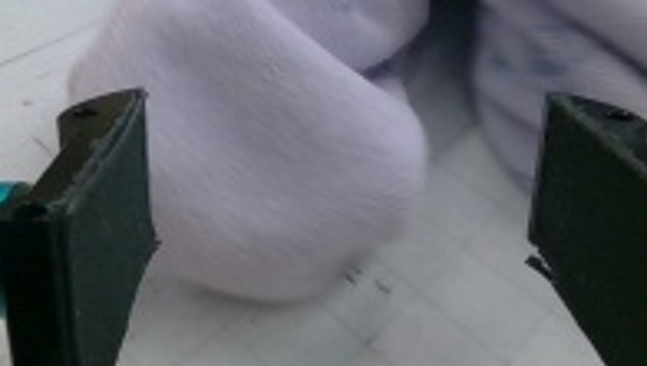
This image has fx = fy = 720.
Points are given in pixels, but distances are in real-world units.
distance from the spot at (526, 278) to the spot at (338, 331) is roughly 51 millimeters
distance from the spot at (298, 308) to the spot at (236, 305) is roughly 14 millimeters
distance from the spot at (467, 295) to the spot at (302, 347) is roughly 43 millimeters
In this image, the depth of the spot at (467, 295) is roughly 173 millimeters.
